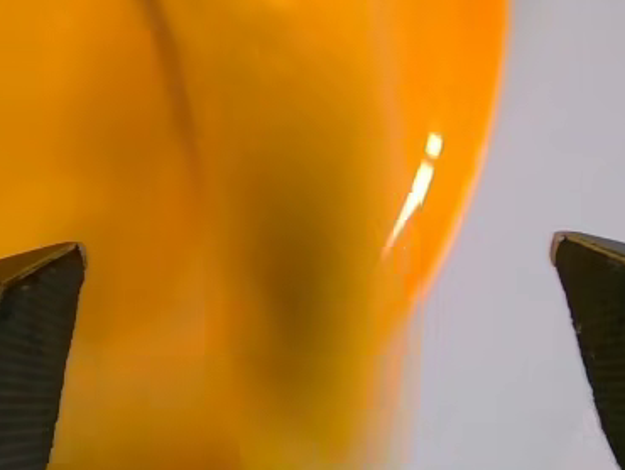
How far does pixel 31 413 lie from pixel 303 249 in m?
0.06

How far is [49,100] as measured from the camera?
0.11 metres

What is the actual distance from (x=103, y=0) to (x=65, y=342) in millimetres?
60

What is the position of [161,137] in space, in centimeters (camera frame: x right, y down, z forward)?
(-2.9, -1.9, 12.6)

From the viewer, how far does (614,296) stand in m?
0.09

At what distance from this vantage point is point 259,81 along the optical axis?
4.35 inches

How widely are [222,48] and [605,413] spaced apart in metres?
0.08

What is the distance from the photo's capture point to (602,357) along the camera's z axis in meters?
0.09

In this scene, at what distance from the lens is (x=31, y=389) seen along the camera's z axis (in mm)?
77

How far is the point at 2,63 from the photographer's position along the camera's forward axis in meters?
0.11

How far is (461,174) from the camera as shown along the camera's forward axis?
0.19m

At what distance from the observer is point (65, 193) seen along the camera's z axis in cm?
11.8

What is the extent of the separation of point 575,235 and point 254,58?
0.06 meters

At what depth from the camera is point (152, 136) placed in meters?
0.13

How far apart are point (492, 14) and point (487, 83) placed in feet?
0.06

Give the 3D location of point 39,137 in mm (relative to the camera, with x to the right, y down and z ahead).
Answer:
(-49, -17, 114)

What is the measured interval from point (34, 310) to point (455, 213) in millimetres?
136

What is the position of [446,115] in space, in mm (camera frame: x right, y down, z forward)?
(36, -32, 185)
